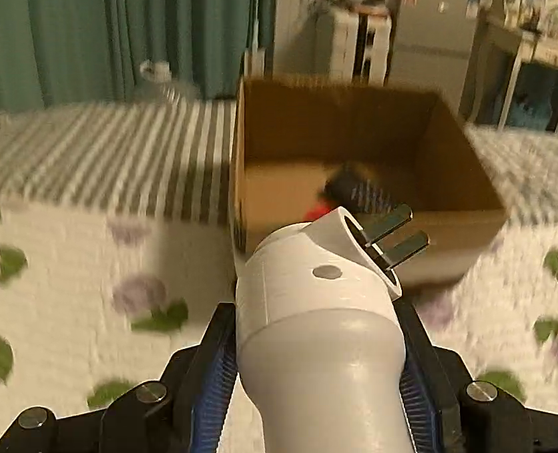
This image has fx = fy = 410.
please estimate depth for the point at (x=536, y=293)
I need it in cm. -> The point at (x=536, y=293) sits about 35.2cm away.
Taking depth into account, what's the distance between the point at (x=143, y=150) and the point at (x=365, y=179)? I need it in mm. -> They're about 267mm apart.
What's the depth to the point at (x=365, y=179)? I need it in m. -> About 0.431m.
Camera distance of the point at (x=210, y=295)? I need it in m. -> Its depth is about 0.350m.
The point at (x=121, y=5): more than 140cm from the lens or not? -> Yep
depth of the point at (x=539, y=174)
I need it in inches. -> 19.4in from the camera.
